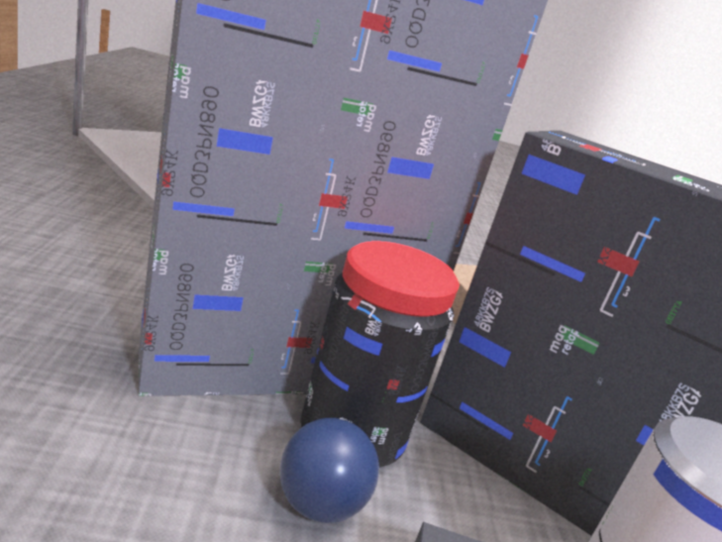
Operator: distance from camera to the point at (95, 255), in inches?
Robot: About 19.6 in.
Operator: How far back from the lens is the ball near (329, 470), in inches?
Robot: It's about 11.0 in away.
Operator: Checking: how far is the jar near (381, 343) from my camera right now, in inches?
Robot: Somewhere near 12.0 in.
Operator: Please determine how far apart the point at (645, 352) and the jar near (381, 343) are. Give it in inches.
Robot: That's roughly 5.4 in.
